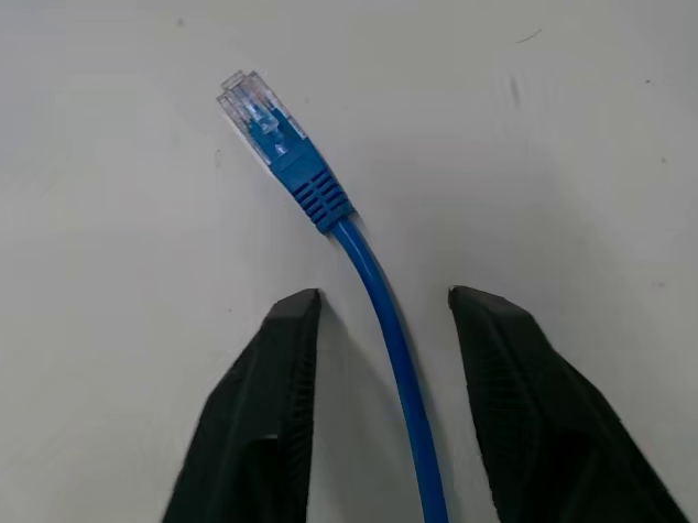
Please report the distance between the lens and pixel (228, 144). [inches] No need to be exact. 4 inches
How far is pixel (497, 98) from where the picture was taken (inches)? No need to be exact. 4 inches
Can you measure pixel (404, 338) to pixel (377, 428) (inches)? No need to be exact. 1 inch
